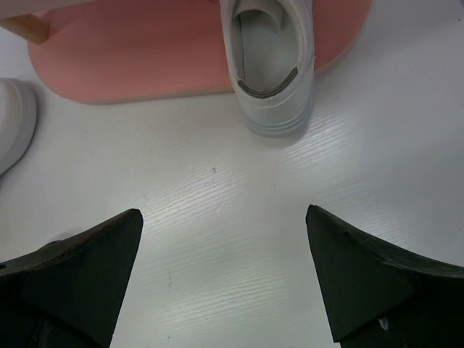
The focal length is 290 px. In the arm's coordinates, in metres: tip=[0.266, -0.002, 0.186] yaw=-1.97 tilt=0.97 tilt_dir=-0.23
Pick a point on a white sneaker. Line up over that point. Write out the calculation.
White sneaker: at (268, 32)
Spot straight below the gripper: (265, 205)
Gap right in the picture ≈ 0.015 m
Gap up in the picture ≈ 0.149 m
Picture right, in the arm's axes = (cos(yaw), sin(yaw)) = (cos(-1.97), sin(-1.97)) = (-0.389, -0.921)
Picture up, in the arm's axes = (-sin(yaw), cos(yaw)) = (0.921, -0.389)
Move = gap right × picture right + gap up × picture up = 0.015 × (-0.389, -0.921) + 0.149 × (0.921, -0.389) = (0.131, -0.072) m
New position = tip + move = (0.266, -0.002) + (0.131, -0.072) = (0.397, -0.074) m
Length of the move = √(0.131² + (-0.072)²) = 0.149 m
Lined up before the move (within 0.02 m)? 0.149 ≥ 0.02, so no
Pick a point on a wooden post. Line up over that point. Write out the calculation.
Wooden post: at (30, 27)
Spot straight below the gripper: (265, 205)
Gap right in the picture ≈ -0.252 m
Gap up in the picture ≈ 0.202 m
Picture right, in the arm's axes = (cos(yaw), sin(yaw)) = (cos(-1.97), sin(-1.97)) = (-0.389, -0.921)
Picture up, in the arm's axes = (-sin(yaw), cos(yaw)) = (0.921, -0.389)
Move = gap right × picture right + gap up × picture up = -0.252 × (-0.389, -0.921) + 0.202 × (0.921, -0.389) = (0.284, 0.154) m
New position = tip + move = (0.266, -0.002) + (0.284, 0.154) = (0.550, 0.152) m
Length of the move = √(0.284² + 0.154²) = 0.323 m
Lined up before the move (within 0.02 m)? 0.323 ≥ 0.02, so no
